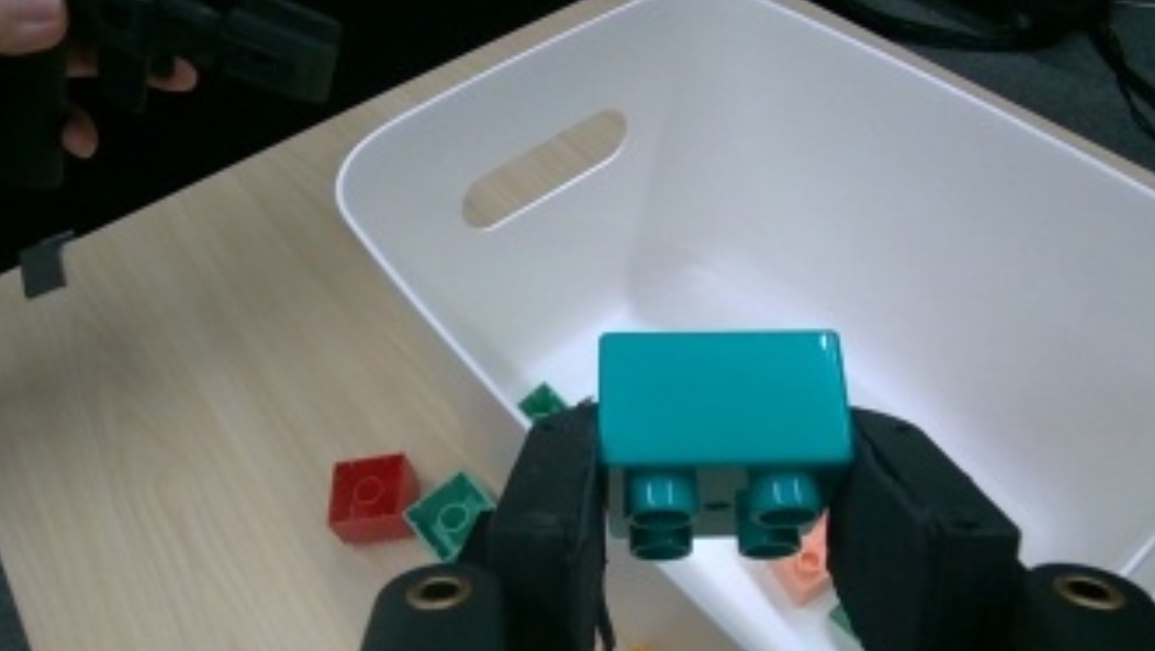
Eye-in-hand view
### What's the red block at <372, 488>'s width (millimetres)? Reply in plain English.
The width of the red block at <372, 488> is 37 mm.

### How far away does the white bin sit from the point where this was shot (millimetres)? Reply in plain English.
Relative to the camera, the white bin sits at a depth of 255 mm.

